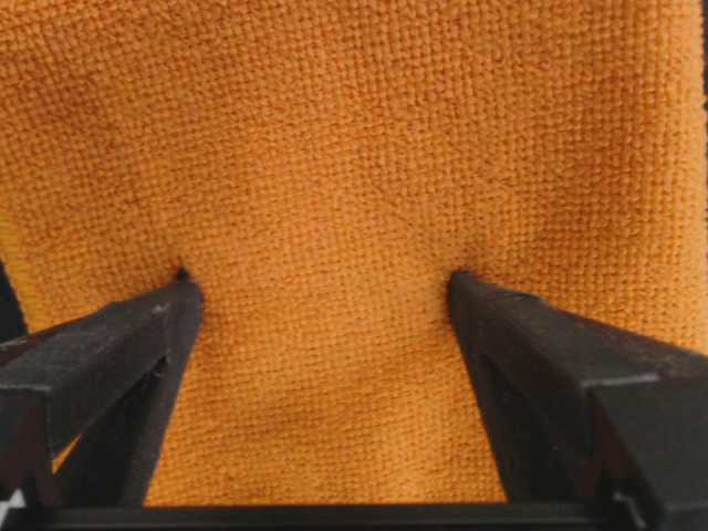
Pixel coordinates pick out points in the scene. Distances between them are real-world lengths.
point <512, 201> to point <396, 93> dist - 3.6cm
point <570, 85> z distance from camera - 15.5cm
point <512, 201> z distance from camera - 16.2cm
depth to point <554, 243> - 16.3cm
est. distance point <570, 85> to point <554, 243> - 3.6cm
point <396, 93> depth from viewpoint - 15.5cm
